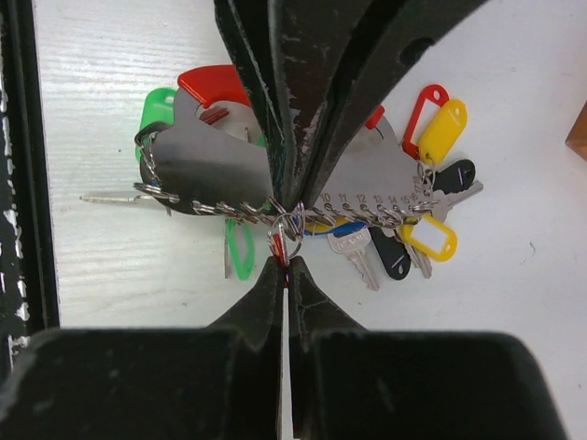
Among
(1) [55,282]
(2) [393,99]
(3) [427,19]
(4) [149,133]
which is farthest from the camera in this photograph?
(2) [393,99]

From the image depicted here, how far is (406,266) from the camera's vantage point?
23.3cm

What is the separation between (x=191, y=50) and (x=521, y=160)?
22.3cm

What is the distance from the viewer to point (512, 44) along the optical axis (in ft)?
0.777

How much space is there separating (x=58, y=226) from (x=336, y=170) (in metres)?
0.144

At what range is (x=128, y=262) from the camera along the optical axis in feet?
0.639

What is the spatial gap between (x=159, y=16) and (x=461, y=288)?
9.69 inches

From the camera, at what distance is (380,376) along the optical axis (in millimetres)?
31

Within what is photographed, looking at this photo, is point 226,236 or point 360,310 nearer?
point 226,236

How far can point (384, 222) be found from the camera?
0.184 meters

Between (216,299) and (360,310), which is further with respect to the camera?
(360,310)

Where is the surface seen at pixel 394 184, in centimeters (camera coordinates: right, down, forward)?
(5.2, -1.9, 18.8)

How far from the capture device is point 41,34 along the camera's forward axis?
0.174 metres

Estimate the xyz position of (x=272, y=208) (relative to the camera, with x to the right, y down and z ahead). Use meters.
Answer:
(-0.008, -0.005, 0.147)

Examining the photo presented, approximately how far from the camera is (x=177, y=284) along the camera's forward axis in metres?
0.202

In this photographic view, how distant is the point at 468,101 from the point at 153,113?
191 mm

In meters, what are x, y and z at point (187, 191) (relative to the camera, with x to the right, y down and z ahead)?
(-0.041, -0.011, 0.142)

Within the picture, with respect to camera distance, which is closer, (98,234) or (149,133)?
(149,133)

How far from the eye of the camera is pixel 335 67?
0.083 metres

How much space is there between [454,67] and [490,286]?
149 mm

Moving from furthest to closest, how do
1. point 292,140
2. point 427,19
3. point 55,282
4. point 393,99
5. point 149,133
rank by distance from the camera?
point 393,99 > point 55,282 > point 149,133 > point 292,140 > point 427,19

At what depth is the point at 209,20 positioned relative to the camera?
192 millimetres

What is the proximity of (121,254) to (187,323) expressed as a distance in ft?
0.174
